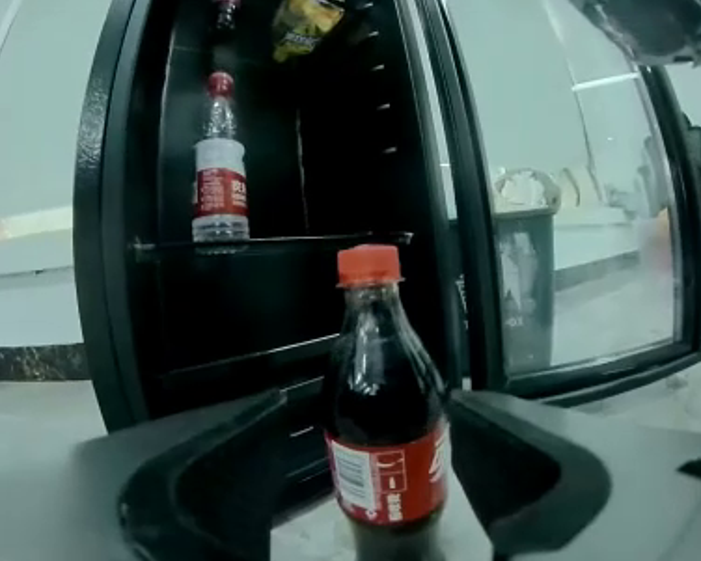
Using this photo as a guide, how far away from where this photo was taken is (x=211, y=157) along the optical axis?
0.925 feet

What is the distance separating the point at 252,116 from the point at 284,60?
15.8 centimetres

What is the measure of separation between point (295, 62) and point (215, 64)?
174 millimetres

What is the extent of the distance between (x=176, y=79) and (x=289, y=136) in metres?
0.251

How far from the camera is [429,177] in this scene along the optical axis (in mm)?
350

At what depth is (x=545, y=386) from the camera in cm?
31.1

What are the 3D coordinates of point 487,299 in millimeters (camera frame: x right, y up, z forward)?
(161, -24, 311)

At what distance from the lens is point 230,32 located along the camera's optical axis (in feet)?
1.405

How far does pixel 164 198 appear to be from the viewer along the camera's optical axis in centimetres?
40.7

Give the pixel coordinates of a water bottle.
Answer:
(220, 174)

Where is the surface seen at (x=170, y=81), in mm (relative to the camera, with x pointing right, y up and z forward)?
(-331, 347, 387)

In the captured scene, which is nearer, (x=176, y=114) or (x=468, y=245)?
(x=468, y=245)

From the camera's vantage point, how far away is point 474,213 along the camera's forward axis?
11.95 inches

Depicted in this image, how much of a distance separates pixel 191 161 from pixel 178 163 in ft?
0.076

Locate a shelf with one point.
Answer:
(258, 246)

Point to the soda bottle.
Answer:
(384, 463)

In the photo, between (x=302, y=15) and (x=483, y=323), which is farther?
(x=302, y=15)

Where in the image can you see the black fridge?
[125, 183]

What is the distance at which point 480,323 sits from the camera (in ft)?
1.040

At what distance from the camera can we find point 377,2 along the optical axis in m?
0.346
